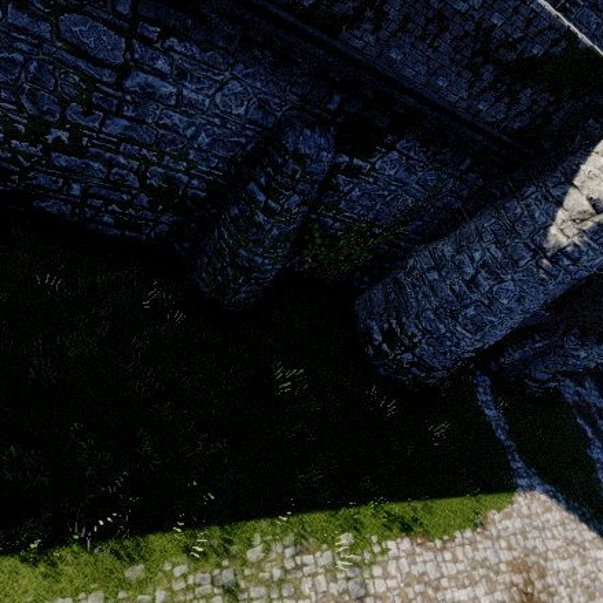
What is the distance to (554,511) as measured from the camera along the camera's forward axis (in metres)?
17.4

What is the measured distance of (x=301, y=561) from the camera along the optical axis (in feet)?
35.4

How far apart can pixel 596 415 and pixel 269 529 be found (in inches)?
842

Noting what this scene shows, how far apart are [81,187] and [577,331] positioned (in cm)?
1899

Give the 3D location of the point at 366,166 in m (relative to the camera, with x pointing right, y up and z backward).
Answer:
(1.82, 3.88, -12.76)

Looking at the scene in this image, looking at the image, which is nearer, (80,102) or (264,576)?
(80,102)

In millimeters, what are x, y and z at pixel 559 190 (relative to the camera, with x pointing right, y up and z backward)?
(6777, 2951, -12081)

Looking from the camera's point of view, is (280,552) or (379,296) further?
(379,296)

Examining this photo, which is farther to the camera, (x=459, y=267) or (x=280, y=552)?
(x=459, y=267)

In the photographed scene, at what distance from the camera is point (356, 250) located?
15.9 metres

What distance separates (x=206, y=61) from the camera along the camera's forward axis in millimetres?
9216

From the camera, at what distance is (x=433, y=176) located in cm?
1368

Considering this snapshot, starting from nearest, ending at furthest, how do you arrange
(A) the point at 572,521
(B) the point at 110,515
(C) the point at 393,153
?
(B) the point at 110,515
(C) the point at 393,153
(A) the point at 572,521

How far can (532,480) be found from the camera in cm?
1786

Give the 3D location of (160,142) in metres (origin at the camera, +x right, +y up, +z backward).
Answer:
(-3.52, 3.94, -10.63)

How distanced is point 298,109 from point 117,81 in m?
4.16

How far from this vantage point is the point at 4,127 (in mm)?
9444

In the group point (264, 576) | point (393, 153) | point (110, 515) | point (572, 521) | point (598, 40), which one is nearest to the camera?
point (110, 515)

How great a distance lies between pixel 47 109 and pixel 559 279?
1366 centimetres

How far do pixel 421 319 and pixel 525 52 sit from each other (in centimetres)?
785

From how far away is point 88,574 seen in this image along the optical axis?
27.2 ft

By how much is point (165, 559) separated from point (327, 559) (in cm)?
419

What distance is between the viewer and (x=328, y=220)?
1443 cm
